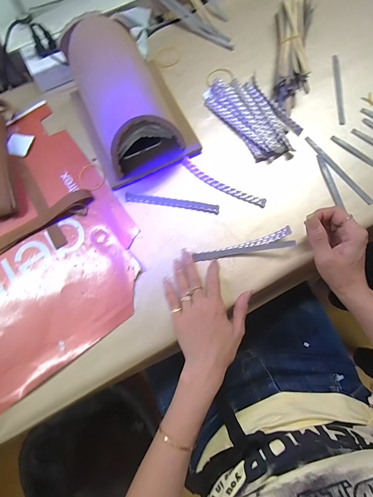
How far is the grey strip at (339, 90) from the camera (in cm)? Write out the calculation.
Endpoints: (334, 55), (342, 125)
Real span ~ 12.2 cm
Span in the image = sqrt((342 - 334)**2 + (125 - 55)**2) = 70 px
Focal length ~ 270 px
Depth = focal length * real span / span in the image = 270 * 12.2 / 70 = 47.1 cm
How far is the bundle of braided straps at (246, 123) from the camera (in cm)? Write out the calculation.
Endpoints: (217, 79), (286, 154)
Real span ~ 17.0 cm
Span in the image = sqrt((286 - 217)**2 + (154 - 79)**2) = 102 px
Depth = focal length * real span / span in the image = 270 * 17.0 / 102 = 45.0 cm
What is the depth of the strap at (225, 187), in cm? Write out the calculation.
Endpoints: (181, 162), (264, 207)
Real span ~ 14.9 cm
Span in the image = sqrt((264 - 181)**2 + (207 - 162)**2) = 94 px
Depth = focal length * real span / span in the image = 270 * 14.9 / 94 = 42.8 cm
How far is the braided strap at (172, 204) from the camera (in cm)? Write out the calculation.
Endpoints: (125, 196), (219, 210)
Real span ~ 14.9 cm
Span in the image = sqrt((219 - 125)**2 + (210 - 196)**2) = 95 px
Depth = focal length * real span / span in the image = 270 * 14.9 / 95 = 42.3 cm
